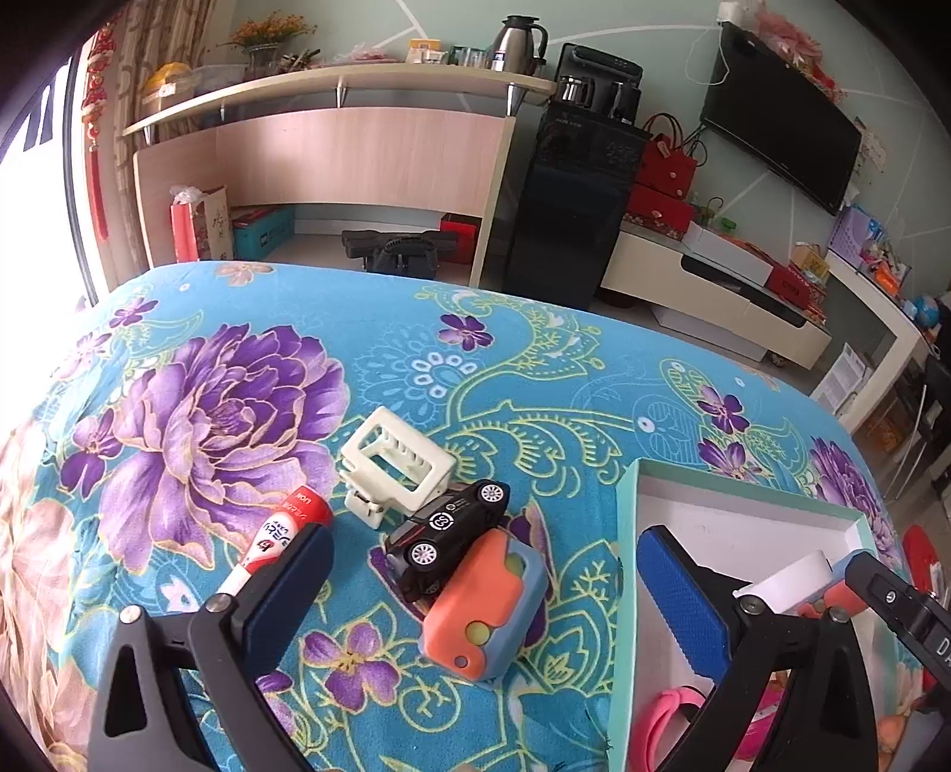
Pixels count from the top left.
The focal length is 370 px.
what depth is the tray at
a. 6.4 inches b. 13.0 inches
a
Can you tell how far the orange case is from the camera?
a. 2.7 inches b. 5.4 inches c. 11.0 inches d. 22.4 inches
b
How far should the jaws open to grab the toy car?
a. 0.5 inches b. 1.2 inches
b
